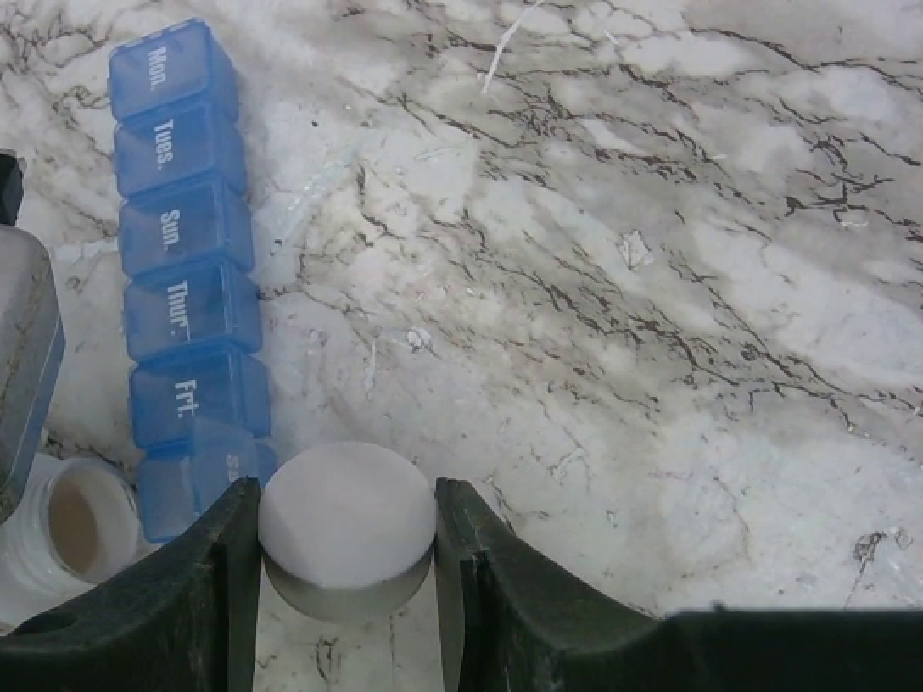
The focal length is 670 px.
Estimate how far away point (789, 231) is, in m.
0.182
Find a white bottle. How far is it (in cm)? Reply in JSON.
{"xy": [72, 535], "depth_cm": 18.3}
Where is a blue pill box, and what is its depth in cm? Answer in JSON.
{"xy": [179, 63], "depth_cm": 22.0}
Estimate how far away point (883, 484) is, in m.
0.168
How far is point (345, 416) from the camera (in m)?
0.211
